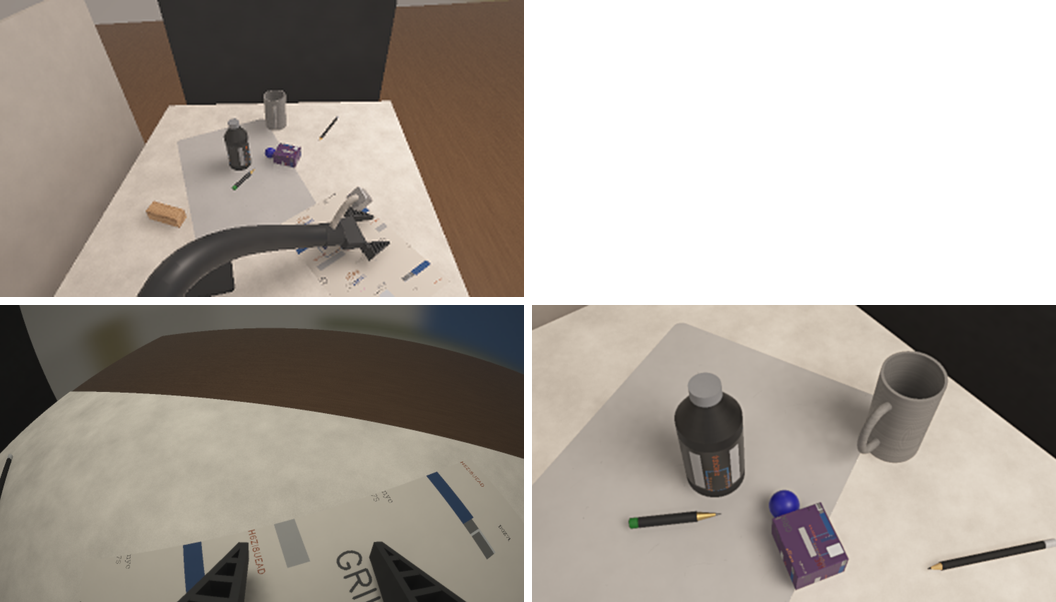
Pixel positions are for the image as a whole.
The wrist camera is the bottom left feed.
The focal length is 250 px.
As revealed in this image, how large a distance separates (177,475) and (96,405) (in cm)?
25.1

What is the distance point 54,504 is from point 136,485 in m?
0.098

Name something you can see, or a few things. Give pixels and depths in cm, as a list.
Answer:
- pen [1,484]: 20.2 cm

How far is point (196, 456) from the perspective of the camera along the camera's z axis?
19.6 centimetres

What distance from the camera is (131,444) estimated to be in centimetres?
22.3

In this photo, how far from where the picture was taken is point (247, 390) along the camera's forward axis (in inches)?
90.55

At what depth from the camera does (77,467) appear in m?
0.210

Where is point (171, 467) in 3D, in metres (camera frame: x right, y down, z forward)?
(-0.072, 0.011, 0.189)

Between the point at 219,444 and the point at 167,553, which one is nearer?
the point at 167,553

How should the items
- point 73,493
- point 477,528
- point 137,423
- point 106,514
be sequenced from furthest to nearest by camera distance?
point 137,423, point 73,493, point 106,514, point 477,528

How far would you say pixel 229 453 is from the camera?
194 mm

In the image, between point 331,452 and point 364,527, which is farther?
point 331,452

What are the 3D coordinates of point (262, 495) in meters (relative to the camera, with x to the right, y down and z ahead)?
(0.000, 0.027, 0.158)

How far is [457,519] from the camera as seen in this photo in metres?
0.118

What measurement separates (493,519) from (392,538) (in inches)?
3.18

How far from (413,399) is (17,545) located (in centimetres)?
243.0

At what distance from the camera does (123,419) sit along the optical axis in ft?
0.875

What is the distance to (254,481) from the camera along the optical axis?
0.551 ft
